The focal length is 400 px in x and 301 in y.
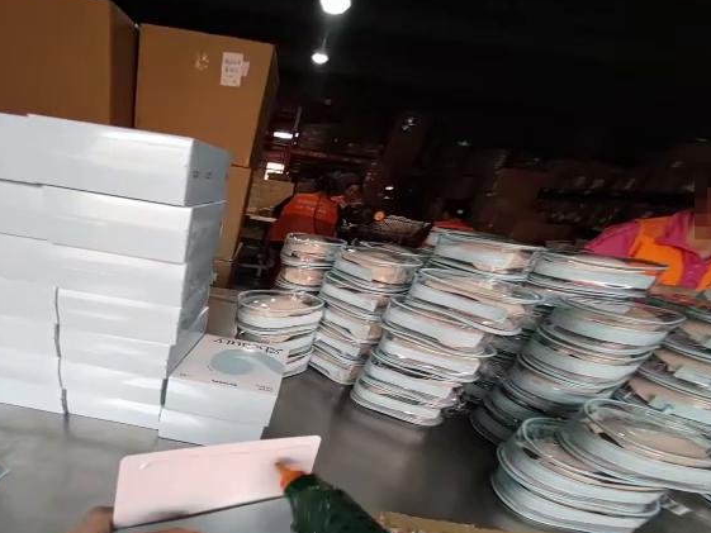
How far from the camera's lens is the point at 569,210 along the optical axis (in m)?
6.00

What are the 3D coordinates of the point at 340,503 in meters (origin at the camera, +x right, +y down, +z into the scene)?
(-0.004, 0.165, 0.189)

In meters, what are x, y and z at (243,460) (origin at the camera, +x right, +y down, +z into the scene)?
(-0.066, 0.157, 0.216)

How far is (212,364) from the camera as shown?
48.9cm

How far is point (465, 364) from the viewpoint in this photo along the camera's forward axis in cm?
63.0

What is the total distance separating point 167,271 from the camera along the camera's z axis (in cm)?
37.8

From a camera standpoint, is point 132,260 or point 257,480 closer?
point 257,480

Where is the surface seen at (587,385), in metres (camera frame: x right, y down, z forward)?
(0.307, 0.219, 0.612)

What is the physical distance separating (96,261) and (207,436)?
325 mm

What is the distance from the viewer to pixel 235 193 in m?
1.86

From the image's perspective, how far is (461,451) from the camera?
69.6 cm

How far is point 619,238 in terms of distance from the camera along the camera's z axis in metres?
1.47

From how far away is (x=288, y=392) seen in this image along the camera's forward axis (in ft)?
2.60

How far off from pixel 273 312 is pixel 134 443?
35.7cm

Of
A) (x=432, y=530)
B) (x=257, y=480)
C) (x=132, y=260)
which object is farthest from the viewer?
(x=432, y=530)

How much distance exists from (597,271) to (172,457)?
2.385 ft

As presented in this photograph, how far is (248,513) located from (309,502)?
53mm

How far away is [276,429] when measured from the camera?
778 mm

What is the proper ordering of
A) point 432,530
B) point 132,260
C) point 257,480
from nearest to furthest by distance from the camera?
point 257,480, point 132,260, point 432,530

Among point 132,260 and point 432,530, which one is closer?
point 132,260

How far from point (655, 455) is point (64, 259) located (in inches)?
26.91

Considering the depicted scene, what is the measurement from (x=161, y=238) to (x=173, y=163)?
0.08m
